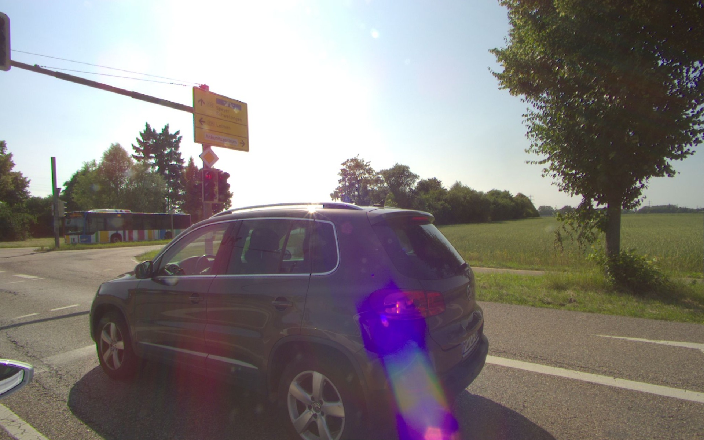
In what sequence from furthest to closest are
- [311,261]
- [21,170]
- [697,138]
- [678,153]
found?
1. [21,170]
2. [697,138]
3. [678,153]
4. [311,261]

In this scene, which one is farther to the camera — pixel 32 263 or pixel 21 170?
pixel 21 170

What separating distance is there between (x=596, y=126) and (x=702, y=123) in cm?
275

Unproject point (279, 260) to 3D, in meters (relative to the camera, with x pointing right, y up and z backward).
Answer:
(-0.54, -0.24, -2.66)

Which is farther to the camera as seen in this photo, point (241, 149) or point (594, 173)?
point (241, 149)

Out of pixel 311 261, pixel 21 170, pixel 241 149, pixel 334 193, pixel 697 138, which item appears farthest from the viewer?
pixel 334 193

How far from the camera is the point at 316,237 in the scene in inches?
100

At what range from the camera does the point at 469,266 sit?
278 centimetres

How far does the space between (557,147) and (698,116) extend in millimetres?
2822

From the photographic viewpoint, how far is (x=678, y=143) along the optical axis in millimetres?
6692

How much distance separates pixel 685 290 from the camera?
7.43 meters

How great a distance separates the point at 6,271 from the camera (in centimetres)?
1273

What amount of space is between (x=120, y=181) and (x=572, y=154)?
1895 inches

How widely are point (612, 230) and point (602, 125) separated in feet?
8.07

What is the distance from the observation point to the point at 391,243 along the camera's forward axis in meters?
2.35

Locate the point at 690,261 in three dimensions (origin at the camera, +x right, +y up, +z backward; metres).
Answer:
(11.02, -1.10, -11.71)

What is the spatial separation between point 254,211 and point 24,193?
51716mm

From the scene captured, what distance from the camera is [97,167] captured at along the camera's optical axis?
4421 centimetres

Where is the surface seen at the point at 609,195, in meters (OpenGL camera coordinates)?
(5.98, 0.69, -8.38)

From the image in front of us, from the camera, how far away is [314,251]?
8.29ft

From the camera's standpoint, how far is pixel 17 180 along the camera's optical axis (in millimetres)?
40078

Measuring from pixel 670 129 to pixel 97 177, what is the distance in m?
49.7

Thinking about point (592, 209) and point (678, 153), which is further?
point (592, 209)
